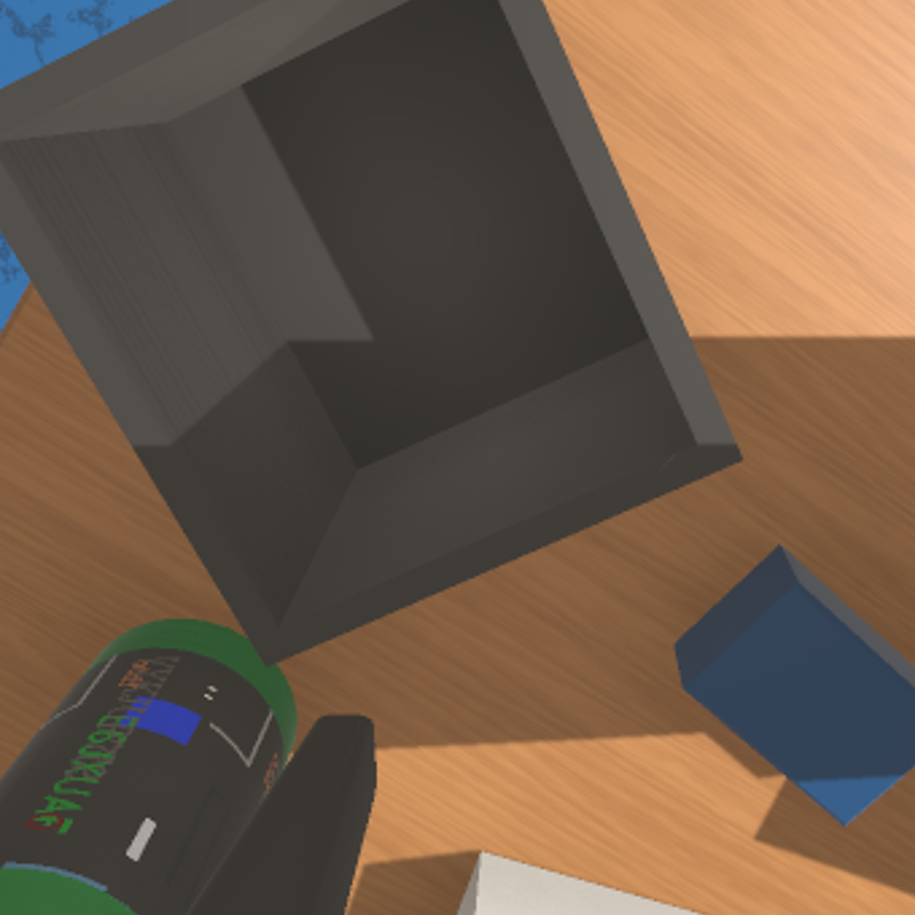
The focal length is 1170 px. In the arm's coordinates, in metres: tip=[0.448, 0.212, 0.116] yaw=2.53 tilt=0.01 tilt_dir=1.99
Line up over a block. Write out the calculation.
Block: pixel (808, 687)
Spot straight below the gripper: (607, 448)
Gap right in the image ≈ 0.042 m
Gap up in the image ≈ -0.048 m
Image right, in the arm's axes = (cos(yaw), sin(yaw)) = (cos(2.53), sin(2.53)) = (-0.819, 0.574)
Image up, in the arm's axes = (-sin(yaw), cos(yaw)) = (-0.574, -0.819)
Move = gap right × image right + gap up × image up = 0.042 × (-0.819, 0.574) + (-0.048) × (-0.574, -0.819) = (-0.007, 0.063) m
Target = tip + move = (0.448, 0.212) + (-0.007, 0.063) = (0.441, 0.275) m
Distance to move = √((-0.007)² + 0.063²) = 0.063 m
Lined up before moving (within 0.02 m)? 0.063 ≥ 0.02, so no
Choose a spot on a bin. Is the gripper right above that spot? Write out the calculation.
Bin: pixel (353, 265)
Spot straight below the gripper: (607, 448)
Gap right in the image ≈ -0.053 m
Gap up in the image ≈ 0.042 m
Image right, in the arm's axes = (cos(yaw), sin(yaw)) = (cos(2.53), sin(2.53)) = (-0.819, 0.574)
Image up, in the arm's axes = (-sin(yaw), cos(yaw)) = (-0.574, -0.819)
Move = gap right × image right + gap up × image up = -0.053 × (-0.819, 0.574) + 0.042 × (-0.574, -0.819) = (0.019, -0.065) m
Target = tip + move = (0.448, 0.212) + (0.019, -0.065) = (0.467, 0.147) m
Distance to move = √(0.019² + (-0.065)²) = 0.068 m
Lined up (within 0.02 m)? 0.068 ≥ 0.02, so no
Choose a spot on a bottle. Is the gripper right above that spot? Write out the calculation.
Bottle: pixel (65, 875)
Spot straight below the gripper: (607, 448)
Gap right in the image ≈ -0.091 m
Gap up in the image ≈ -0.042 m
Image right, in the arm's axes = (cos(yaw), sin(yaw)) = (cos(2.53), sin(2.53)) = (-0.819, 0.574)
Image up, in the arm's axes = (-sin(yaw), cos(yaw)) = (-0.574, -0.819)
Move = gap right × image right + gap up × image up = -0.091 × (-0.819, 0.574) + (-0.042) × (-0.574, -0.819) = (0.099, -0.018) m
Target = tip + move = (0.448, 0.212) + (0.099, -0.018) = (0.547, 0.194) m
Distance to move = √(0.099² + (-0.018)²) = 0.101 m
Lined up (within 0.02 m)? 0.101 ≥ 0.02, so no
